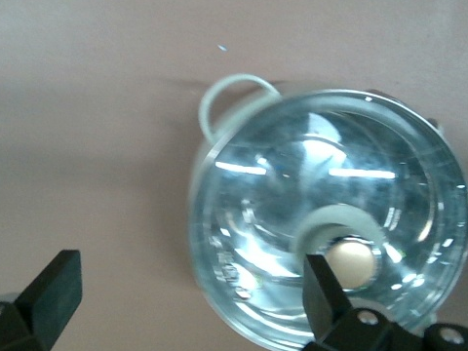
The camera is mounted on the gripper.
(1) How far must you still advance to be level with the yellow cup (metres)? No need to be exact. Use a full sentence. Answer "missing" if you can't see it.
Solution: missing
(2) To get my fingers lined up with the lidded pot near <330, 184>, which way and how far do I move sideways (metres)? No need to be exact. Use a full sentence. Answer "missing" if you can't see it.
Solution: The arm's lateral step to align the jaws with the lidded pot near <330, 184> is 0.14 m right.
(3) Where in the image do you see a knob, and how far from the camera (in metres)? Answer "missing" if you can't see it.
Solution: <352, 261>, 0.26 m
